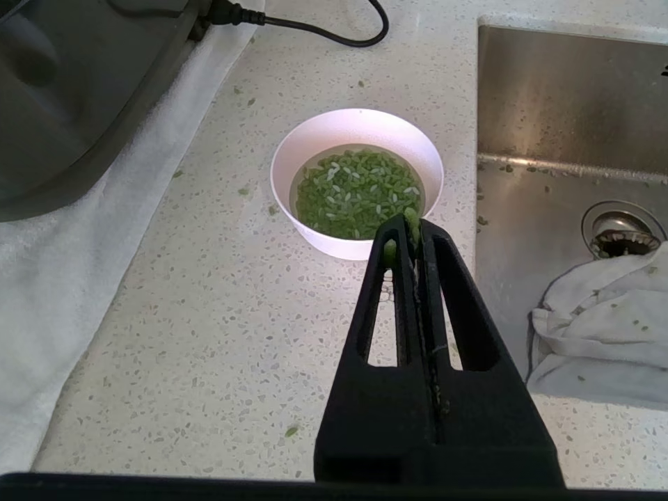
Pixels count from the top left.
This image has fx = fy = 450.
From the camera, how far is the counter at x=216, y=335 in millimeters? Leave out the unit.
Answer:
322
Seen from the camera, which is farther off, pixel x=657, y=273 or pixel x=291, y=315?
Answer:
pixel x=657, y=273
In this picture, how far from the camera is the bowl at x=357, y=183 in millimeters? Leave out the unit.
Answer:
323
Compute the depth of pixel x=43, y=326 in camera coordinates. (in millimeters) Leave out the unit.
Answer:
330
